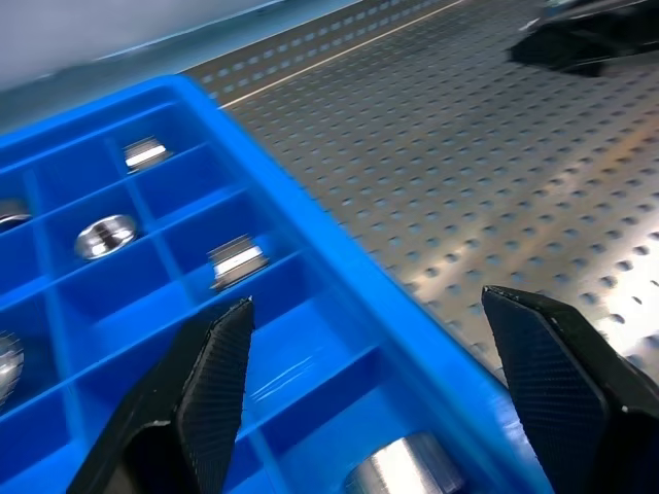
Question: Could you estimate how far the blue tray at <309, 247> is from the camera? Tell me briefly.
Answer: The z-distance from the camera to the blue tray at <309, 247> is 16 cm.

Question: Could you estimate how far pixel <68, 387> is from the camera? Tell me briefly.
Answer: The distance between the lens and pixel <68, 387> is 14 cm.

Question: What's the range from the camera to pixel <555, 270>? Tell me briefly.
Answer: Looking through the camera, pixel <555, 270> is about 22 cm away.

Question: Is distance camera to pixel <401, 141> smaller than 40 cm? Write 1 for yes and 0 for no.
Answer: 1

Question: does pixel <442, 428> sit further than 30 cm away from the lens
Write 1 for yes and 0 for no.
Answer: 0

